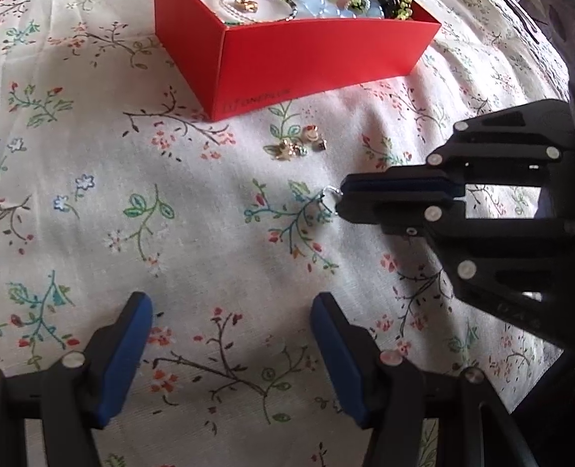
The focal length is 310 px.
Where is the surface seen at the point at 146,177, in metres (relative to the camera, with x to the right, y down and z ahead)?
(-0.064, -0.026, 0.130)

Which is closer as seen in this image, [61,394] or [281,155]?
[61,394]

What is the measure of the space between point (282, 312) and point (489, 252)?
0.088 meters

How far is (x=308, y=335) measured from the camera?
127 mm

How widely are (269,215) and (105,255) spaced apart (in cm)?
7.7

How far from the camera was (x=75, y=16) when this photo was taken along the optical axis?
143mm

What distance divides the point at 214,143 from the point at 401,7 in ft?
0.584

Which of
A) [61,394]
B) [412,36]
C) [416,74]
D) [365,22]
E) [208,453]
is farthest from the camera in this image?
[416,74]

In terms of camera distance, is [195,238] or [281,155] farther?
[281,155]

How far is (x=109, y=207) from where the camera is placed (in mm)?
120

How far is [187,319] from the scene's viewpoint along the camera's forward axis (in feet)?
0.380

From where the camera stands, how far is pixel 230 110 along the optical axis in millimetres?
149

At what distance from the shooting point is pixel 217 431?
0.105 meters

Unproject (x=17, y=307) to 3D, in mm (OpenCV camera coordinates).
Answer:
(-111, 34, 90)

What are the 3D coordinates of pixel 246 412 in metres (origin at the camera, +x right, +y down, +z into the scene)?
(-0.014, 0.074, 0.111)

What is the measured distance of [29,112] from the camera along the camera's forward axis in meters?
0.114

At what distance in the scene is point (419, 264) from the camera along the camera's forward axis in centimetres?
15.8

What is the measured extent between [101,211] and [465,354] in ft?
0.676

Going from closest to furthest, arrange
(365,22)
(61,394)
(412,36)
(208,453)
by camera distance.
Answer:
(61,394) → (208,453) → (365,22) → (412,36)

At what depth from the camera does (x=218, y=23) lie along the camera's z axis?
9.8cm

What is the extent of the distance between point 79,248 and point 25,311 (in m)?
0.038

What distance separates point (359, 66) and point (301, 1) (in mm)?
56

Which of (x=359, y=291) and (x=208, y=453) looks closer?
(x=208, y=453)
